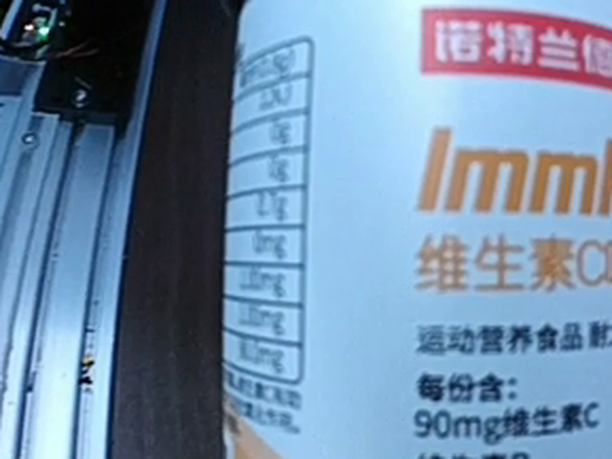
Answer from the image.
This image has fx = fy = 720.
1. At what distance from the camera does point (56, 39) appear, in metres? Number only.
0.503
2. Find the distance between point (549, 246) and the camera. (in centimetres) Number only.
6.0
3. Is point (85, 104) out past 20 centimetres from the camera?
Yep
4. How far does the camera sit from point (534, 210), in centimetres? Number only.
6.0
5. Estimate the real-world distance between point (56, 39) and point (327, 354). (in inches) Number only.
19.7
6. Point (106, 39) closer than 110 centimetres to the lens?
Yep
